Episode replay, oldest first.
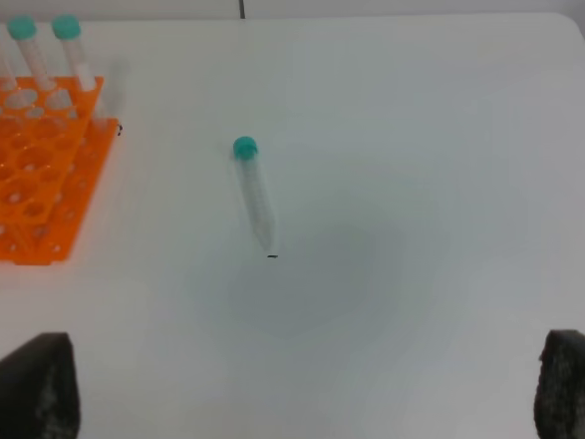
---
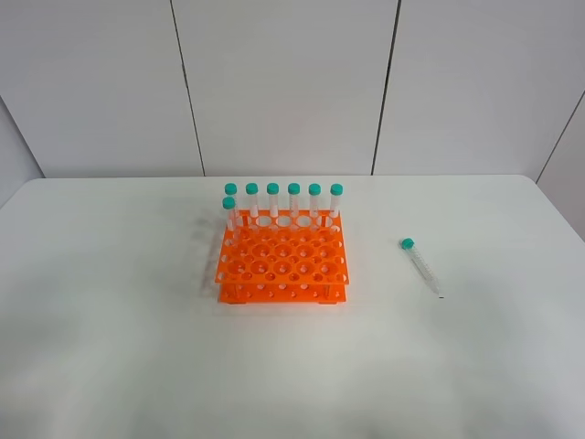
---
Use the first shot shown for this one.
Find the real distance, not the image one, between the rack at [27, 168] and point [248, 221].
About 0.179 m apart.
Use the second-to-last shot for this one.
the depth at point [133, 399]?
The camera is 0.395 m from point [133, 399].
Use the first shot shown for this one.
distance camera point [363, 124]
Close to 0.574 m.
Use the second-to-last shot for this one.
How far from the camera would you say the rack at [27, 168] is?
0.483 m, roughly.
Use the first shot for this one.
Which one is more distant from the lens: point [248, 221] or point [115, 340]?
Point [248, 221] is the farther one.
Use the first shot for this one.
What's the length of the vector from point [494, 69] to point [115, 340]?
Close to 0.454 m.
